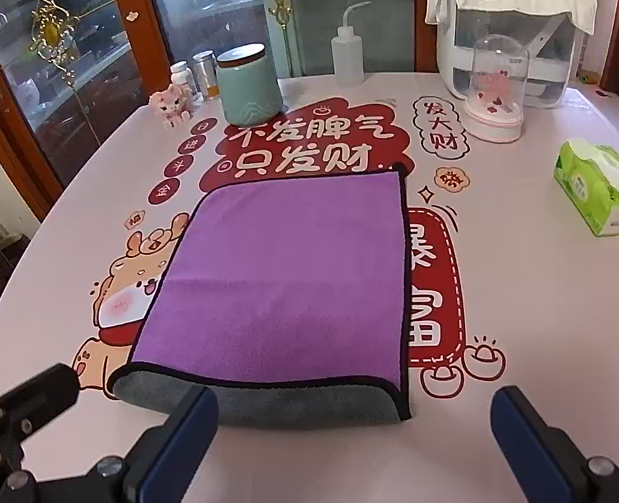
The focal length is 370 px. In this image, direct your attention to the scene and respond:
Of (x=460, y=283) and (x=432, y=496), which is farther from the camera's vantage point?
(x=460, y=283)

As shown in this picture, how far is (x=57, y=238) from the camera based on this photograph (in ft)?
1.811

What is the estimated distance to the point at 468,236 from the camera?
0.401 m

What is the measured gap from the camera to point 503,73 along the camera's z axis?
0.458 meters

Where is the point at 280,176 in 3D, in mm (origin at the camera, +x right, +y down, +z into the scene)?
(-43, -110, 530)

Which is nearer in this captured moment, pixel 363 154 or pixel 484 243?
pixel 484 243

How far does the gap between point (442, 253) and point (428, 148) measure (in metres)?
0.217

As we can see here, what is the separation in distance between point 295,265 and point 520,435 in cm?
33.4

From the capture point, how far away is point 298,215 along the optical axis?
459 millimetres

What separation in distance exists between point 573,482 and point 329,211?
41.4cm

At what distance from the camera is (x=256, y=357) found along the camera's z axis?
338 millimetres

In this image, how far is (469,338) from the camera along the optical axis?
317 millimetres

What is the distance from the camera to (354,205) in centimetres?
45.5

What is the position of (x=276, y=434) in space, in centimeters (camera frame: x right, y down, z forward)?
(-3.2, 15.7, 28.9)

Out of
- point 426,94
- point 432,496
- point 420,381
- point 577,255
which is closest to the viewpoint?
point 432,496

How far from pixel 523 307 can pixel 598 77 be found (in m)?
3.393

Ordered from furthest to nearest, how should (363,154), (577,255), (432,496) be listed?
(363,154)
(577,255)
(432,496)

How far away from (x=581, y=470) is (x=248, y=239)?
416 mm

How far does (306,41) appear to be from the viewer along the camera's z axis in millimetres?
771

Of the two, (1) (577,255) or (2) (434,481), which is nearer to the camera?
(2) (434,481)

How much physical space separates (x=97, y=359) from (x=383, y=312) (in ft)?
1.095

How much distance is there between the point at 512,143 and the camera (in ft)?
1.695

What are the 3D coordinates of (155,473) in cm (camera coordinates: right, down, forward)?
(-4.0, 5.3, 7.3)
